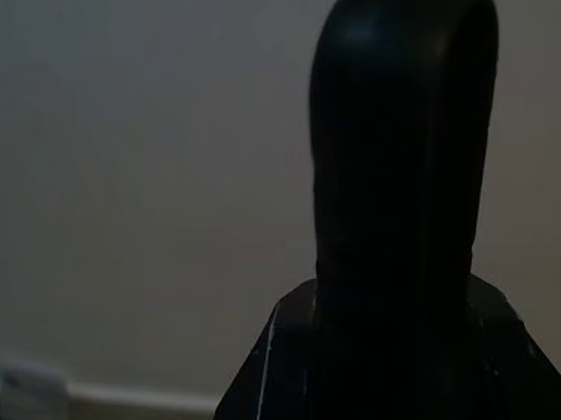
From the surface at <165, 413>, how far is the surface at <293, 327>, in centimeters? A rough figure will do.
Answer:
Somewhere around 75 centimeters.
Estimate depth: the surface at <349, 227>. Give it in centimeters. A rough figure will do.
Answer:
The surface at <349, 227> sits about 7 centimeters away.
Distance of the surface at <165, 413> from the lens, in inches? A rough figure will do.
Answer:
Looks like 31 inches.
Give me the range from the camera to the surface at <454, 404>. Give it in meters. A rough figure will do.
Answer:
Somewhere near 0.07 meters.
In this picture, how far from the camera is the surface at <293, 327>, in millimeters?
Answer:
Roughly 79 millimeters from the viewpoint.
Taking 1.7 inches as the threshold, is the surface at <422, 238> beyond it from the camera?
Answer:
Yes.
